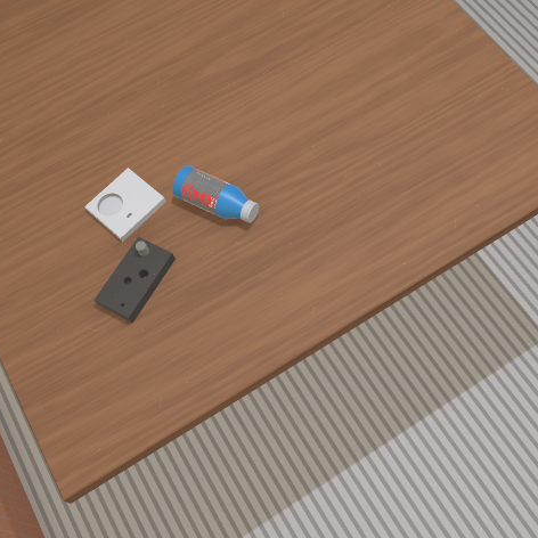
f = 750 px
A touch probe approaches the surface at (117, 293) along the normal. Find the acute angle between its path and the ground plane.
90 deg
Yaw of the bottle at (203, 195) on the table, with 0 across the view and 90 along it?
30 deg
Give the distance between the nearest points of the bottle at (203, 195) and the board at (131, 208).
2 cm
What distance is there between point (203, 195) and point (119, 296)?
18 cm
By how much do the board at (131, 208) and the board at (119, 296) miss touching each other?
2 cm
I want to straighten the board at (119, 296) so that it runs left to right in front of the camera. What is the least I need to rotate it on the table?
60 deg
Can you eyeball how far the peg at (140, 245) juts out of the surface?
2 cm
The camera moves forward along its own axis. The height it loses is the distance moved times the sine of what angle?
64 deg
